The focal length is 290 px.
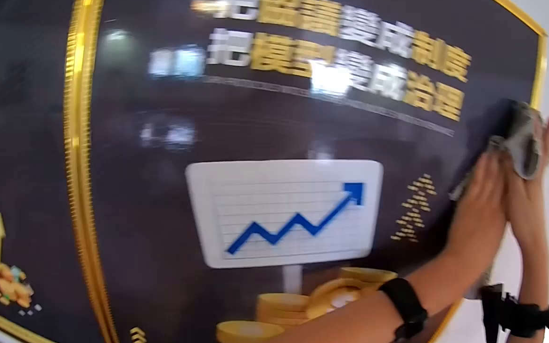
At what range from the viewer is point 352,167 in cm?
26.5

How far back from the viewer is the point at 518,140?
8.38 inches

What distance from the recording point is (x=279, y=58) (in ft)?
0.76

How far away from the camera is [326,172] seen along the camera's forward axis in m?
0.27

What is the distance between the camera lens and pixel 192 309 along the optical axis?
882mm

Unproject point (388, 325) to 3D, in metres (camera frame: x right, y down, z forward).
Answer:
(0.099, 0.127, 0.208)

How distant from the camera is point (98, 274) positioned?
0.953ft

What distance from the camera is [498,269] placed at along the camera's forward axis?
0.27 meters

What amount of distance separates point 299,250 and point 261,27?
21.3 centimetres

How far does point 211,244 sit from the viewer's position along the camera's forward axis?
28.1cm

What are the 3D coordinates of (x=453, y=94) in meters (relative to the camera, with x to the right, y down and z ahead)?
(0.175, -0.081, 0.240)

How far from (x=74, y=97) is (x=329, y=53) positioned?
24.3cm

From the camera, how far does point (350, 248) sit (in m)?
0.29

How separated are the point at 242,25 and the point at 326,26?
0.07 metres

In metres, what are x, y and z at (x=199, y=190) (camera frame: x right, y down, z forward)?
(-0.070, 0.017, 0.265)
